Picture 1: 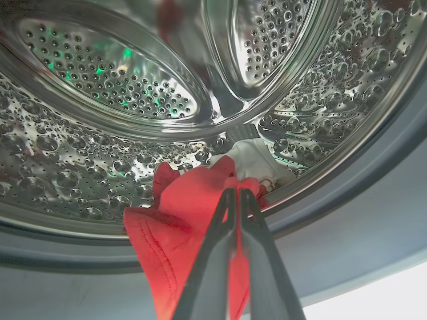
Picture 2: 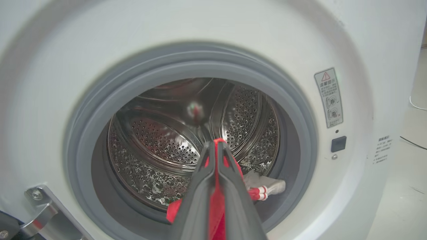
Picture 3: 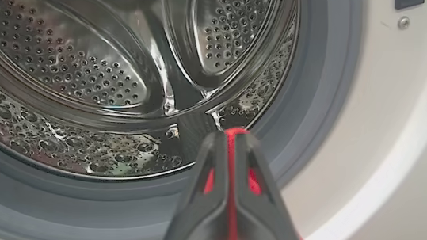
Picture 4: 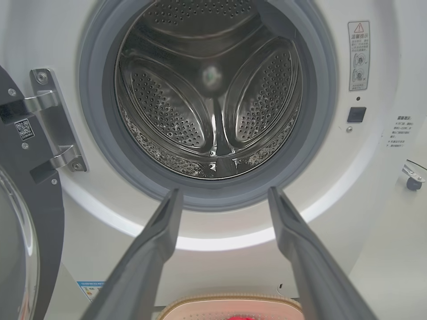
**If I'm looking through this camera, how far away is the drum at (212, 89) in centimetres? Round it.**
Looks like 56 centimetres.

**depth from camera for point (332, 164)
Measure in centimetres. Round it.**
It's roughly 31 centimetres from the lens.

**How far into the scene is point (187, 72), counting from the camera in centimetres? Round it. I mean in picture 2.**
Point (187, 72) sits about 15 centimetres away.

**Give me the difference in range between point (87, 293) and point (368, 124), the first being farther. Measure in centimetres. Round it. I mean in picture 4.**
Close to 15 centimetres.

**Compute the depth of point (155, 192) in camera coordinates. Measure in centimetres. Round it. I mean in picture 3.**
Around 34 centimetres.

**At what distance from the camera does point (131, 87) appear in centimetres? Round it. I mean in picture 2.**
Roughly 15 centimetres.

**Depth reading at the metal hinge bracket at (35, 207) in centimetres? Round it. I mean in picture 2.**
17 centimetres, roughly.

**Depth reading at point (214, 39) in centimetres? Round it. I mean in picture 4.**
About 47 centimetres from the camera.

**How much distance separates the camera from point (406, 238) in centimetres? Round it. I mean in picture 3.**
About 35 centimetres.

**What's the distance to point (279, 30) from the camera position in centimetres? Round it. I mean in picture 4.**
26 centimetres from the camera.

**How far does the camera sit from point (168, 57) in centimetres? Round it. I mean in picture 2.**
Close to 14 centimetres.

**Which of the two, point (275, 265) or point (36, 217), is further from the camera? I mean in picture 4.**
That would be point (275, 265).

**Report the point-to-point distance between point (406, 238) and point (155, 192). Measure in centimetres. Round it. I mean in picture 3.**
Just about 22 centimetres.

